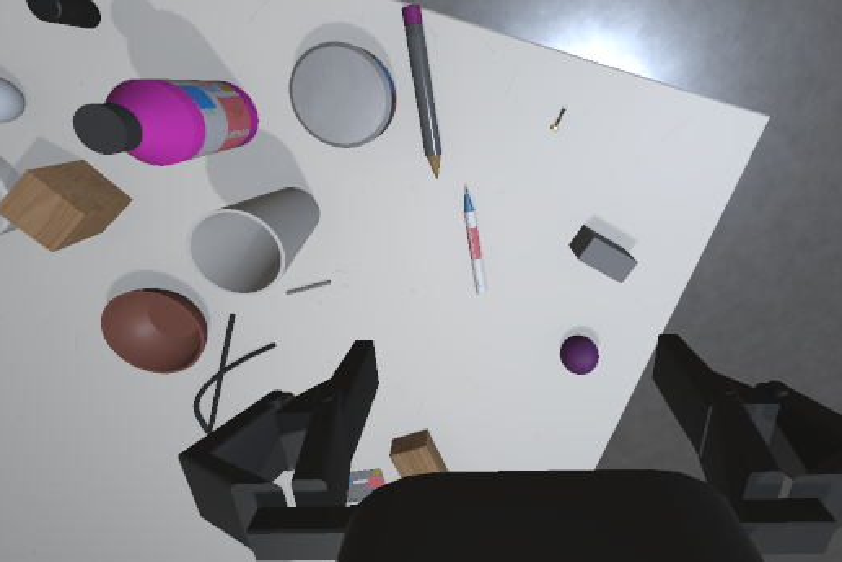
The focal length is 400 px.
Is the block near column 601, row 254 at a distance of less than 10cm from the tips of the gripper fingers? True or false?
false
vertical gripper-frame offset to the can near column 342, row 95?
8.8cm up
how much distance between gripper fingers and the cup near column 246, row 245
30.4cm
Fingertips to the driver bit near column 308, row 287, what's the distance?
34.1cm
